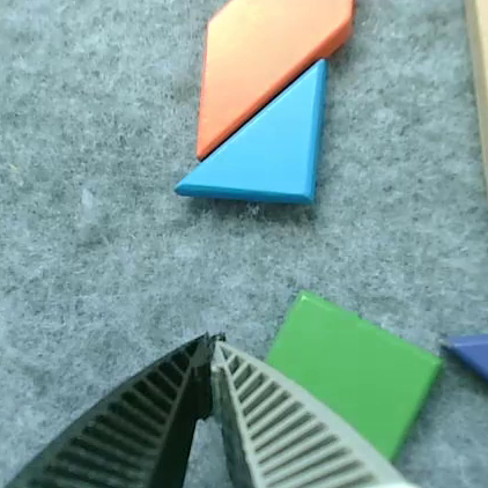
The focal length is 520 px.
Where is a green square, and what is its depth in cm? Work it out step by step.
Position in the image: (355, 371)
Endpoints: (275, 337), (419, 411)
Size in the image = sqrt((419 - 275)^2 + (411 - 337)^2) = 162 px
Actual size: about 3.5 cm
Distance from the camera = focal length * actual size / size in the image = 520 * 3.5 / 162 = 11.2 cm
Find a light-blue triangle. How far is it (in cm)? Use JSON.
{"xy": [268, 153], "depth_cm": 12.5}
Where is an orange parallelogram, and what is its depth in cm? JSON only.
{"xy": [268, 60], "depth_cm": 12.6}
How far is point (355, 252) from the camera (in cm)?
12.9
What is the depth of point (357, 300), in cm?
12.8
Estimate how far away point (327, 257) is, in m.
0.13
